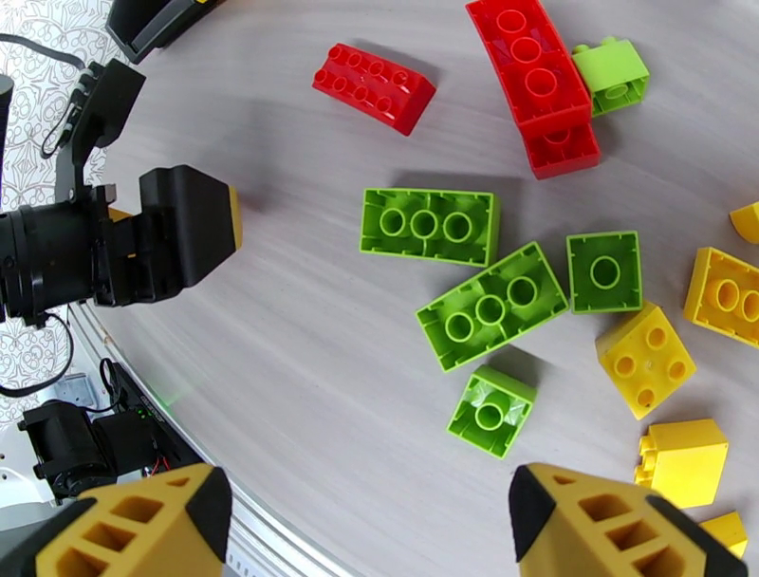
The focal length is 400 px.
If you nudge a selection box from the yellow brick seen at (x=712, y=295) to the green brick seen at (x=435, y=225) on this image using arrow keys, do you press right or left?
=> Left.
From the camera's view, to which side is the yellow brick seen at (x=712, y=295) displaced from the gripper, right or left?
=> Right.
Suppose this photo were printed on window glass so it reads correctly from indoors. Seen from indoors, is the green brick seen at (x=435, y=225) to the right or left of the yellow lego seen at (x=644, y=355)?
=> Left.
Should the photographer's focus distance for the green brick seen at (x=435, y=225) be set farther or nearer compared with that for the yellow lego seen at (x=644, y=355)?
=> Farther.
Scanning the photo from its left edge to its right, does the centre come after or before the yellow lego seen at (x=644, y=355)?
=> Before.
